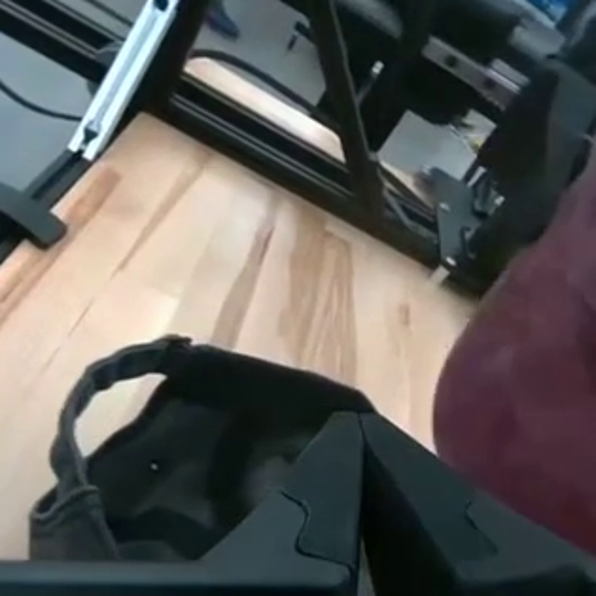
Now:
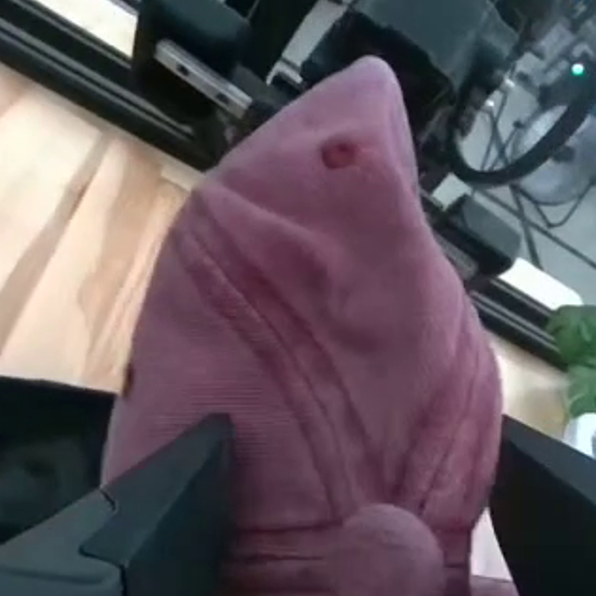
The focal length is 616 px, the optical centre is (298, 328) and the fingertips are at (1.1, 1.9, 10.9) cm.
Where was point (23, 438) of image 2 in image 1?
[276, 427]
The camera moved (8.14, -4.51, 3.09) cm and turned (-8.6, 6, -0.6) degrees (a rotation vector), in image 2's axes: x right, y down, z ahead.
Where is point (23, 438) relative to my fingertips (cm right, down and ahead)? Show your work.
Match in image 1: (276, 427)
Lens distortion: small
Without the rotation = (276, 427) rotated by (8.6, -6, 0.6) degrees = (211, 334)
Parallax in x = 211 - 23 = 188 px
Pixels from centre = 211 - 298 = -87 px
Depth = (focal length · move right - pixels from centre · move ahead) / parallax = (616 · 8.14 - (-87) · 3.09) / 188 = (5014.24 - (-268.83)) / 188 = 5283.07 / 188 = 28.1 cm
Right of the camera = (x - centre x) · depth / focal length = (23 - 298) · 28.1 / 616 = -12.5 cm
Down from the camera = (y - centre y) · depth / focal length = (438 - 328) · 28.1 / 616 = 5.0 cm
From the fingertips = (right, down, depth) - fingertips = (-12.5, 5.0, 28.1) - (1.1, 1.9, 10.9) = (-13.6, 3.1, 17.2) cm
Would closing now pinch that exact spot? no
